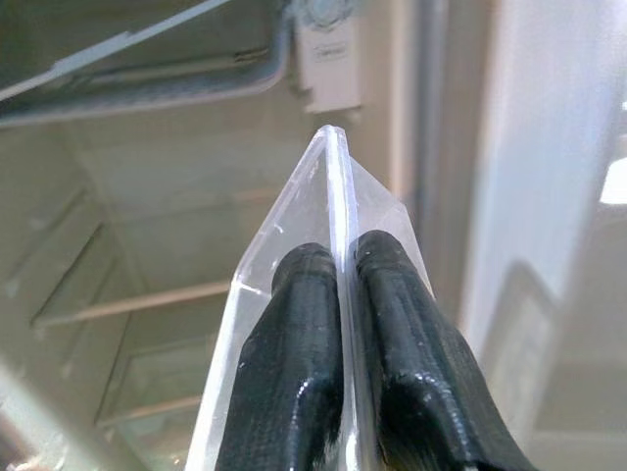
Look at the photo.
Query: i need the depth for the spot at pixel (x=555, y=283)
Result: 21.6 centimeters
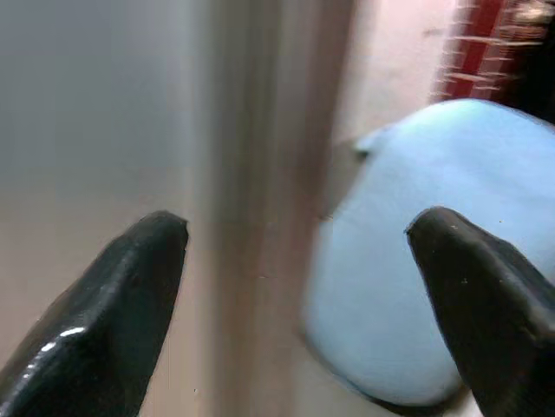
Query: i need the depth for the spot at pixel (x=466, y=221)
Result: 8.8 centimeters
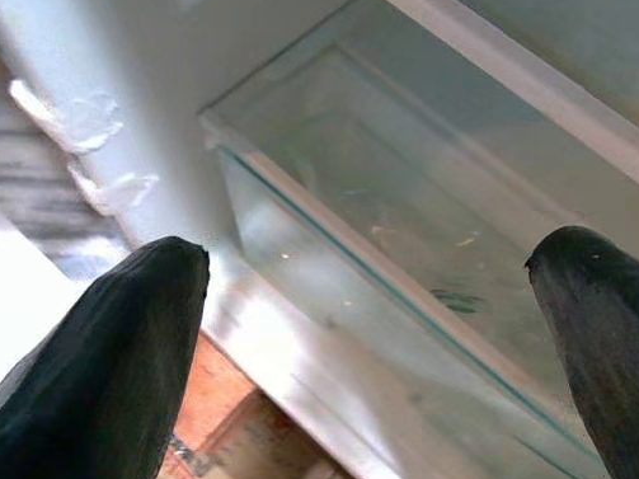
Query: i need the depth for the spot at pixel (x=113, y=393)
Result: 6.5 centimeters
